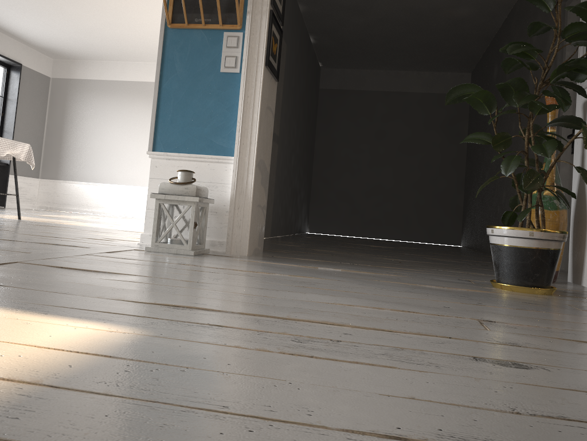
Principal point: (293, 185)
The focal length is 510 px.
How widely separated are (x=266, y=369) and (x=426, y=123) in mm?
8488

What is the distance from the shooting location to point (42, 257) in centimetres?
213

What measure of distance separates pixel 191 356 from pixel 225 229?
2250 millimetres

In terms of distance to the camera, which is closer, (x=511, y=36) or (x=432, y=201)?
(x=511, y=36)

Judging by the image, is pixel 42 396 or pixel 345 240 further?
pixel 345 240

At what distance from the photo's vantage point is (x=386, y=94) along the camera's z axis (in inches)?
355

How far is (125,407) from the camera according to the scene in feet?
2.10

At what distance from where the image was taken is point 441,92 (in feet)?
29.1

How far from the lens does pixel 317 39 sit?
307 inches

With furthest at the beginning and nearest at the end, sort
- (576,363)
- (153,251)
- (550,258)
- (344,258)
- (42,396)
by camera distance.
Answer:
(344,258) → (153,251) → (550,258) → (576,363) → (42,396)

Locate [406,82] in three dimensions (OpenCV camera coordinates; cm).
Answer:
(201, -182, 898)

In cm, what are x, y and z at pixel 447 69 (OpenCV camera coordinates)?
(266, -200, 874)

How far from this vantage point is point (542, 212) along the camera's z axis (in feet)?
7.87

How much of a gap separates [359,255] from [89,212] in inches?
285

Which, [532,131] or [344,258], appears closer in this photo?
[532,131]

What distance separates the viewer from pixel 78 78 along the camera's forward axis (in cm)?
1002

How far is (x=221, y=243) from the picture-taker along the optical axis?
3.10 m

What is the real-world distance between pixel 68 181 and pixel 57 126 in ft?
3.69

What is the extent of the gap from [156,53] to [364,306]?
8.53 m

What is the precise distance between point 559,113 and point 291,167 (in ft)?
11.4

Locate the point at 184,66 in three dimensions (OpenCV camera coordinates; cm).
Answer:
(-70, -76, 325)

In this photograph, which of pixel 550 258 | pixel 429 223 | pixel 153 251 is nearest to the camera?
pixel 550 258

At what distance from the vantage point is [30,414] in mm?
598
